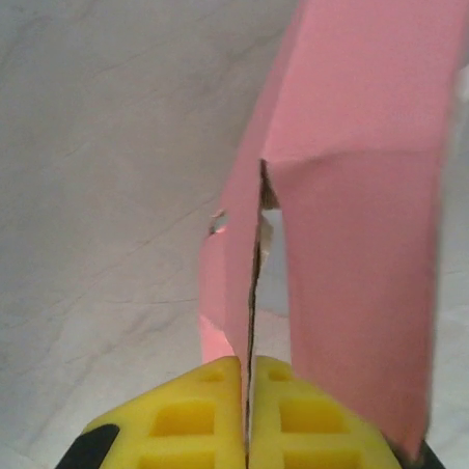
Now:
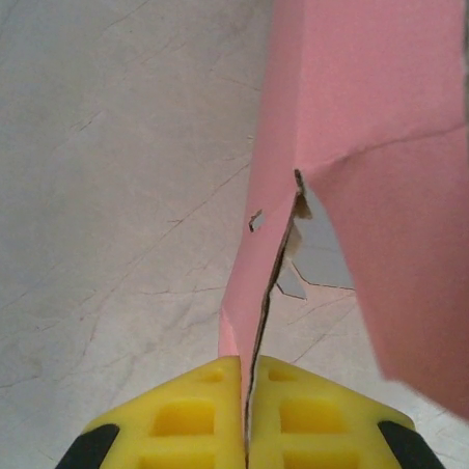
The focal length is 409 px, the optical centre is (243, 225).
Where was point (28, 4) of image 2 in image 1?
[31, 42]
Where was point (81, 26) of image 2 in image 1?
[77, 67]
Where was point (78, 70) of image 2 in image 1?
[70, 104]
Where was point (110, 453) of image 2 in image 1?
on the gripper
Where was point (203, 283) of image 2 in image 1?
[161, 297]
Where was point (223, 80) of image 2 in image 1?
[194, 129]
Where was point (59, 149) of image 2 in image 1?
[45, 170]
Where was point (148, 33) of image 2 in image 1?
[135, 82]
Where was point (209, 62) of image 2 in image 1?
[183, 113]
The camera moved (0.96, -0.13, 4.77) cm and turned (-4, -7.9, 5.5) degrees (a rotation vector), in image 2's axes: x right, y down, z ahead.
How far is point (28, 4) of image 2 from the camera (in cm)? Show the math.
Match in image 1: (31, 42)
Lens distortion: small
Without the rotation = (31, 42) rotated by (4, 7.9, -5.5) degrees = (76, 38)
Shift in x = 76 - 28 = 48 px
Pixels from centre = 76 - 243 = -167 px
Depth = (focal length * move right - pixels from centre * move ahead) / shift = (409 * 0.96 - (-167) * 4.77) / 48 = (392.64 - (-796.59)) / 48 = 1189.23 / 48 = 24.8 cm
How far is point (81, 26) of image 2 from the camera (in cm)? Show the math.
Match in image 1: (77, 67)
Lens distortion: small
Without the rotation = (77, 67) rotated by (4, 7.9, -5.5) degrees = (121, 56)
Shift in x = 121 - 81 = 40 px
Pixels from centre = 121 - 243 = -122 px
Depth = (focal length * move right - pixels from centre * move ahead) / shift = (409 * 0.96 - (-122) * 4.77) / 40 = (392.64 - (-581.94)) / 40 = 974.58 / 40 = 24.4 cm
